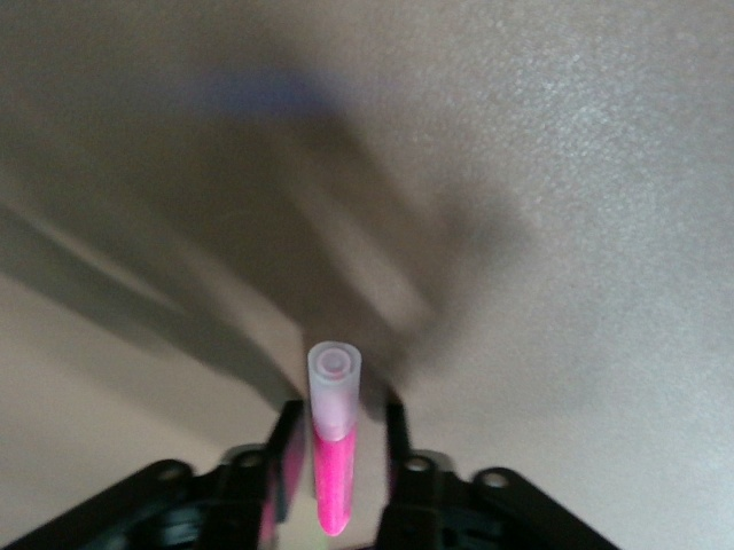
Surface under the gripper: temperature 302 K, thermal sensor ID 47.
If I'm looking through this camera, how far away is the surface at 688,411 in cm? Format: JSON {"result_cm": 14.6}
distance from camera to the surface at 151,402 in cm? Format: JSON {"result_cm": 16.5}
Ranking the surface at 182,158 and the surface at 228,440 by distance from the camera, which comes out farther? Format: JSON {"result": "surface at 228,440"}
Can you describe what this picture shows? A slim pink object with a whitish, translucent end is positioned between two black gripper fingers above a plain pale surface with dark shadows on it.
In terms of distance to the camera, which is greater: the surface at 704,109 or the marker located at 333,460? Format: JSON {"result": "marker located at 333,460"}
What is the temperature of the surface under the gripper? 302 K
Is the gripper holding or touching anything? A pink object with a whitish end is between the gripper's open fingers, but it doesn't look gripped.
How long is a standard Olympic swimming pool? A standard Olympic swimming pool is 50 metres long.
